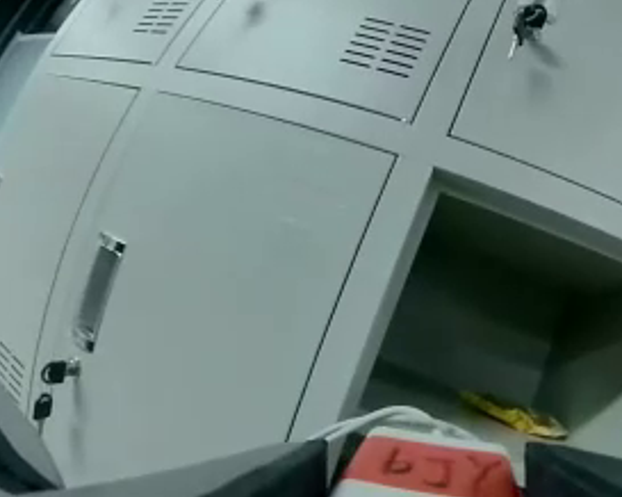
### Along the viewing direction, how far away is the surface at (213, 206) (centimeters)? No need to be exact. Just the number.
30

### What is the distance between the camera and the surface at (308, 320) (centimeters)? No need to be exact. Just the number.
26

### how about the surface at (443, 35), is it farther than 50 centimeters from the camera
no

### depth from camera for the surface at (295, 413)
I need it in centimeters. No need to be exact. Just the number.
25

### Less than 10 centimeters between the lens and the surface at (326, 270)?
no

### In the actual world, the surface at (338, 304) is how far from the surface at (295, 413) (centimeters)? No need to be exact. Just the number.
9

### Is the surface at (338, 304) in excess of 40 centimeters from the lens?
no

